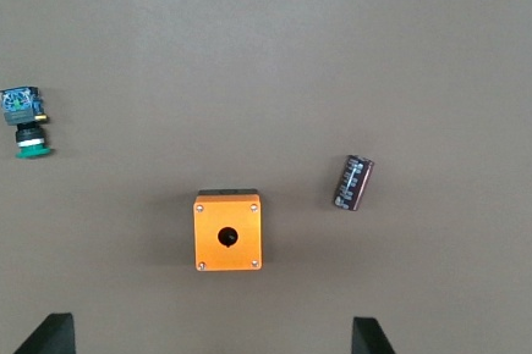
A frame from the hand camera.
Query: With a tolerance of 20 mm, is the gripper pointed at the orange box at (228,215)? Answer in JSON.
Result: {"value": false}
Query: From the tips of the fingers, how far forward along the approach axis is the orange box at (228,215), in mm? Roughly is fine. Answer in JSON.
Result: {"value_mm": 347}
